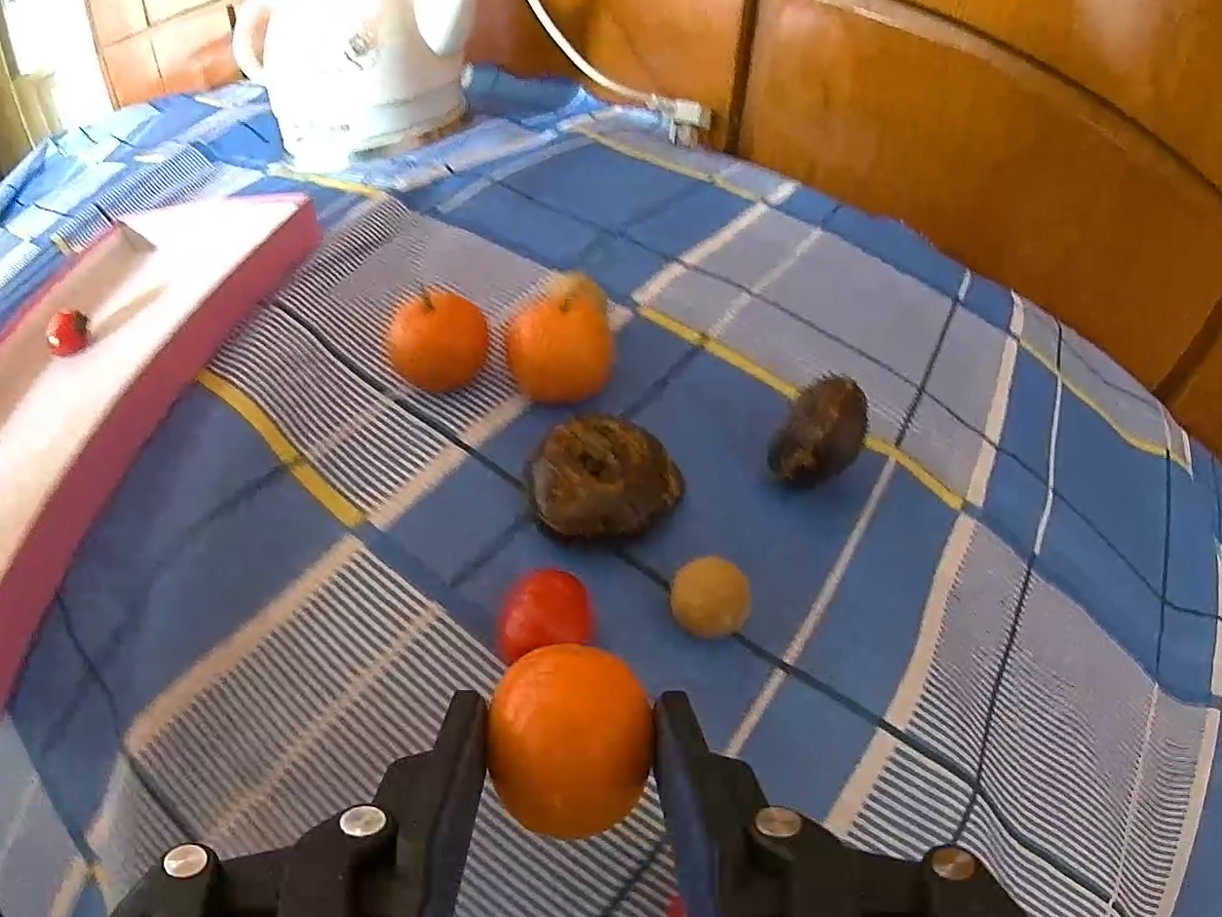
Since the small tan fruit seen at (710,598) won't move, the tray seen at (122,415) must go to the right in the image to meet it.
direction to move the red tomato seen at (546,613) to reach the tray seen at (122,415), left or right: left
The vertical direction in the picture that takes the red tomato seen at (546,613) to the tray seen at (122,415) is up.
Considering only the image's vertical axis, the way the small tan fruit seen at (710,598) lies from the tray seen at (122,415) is down.
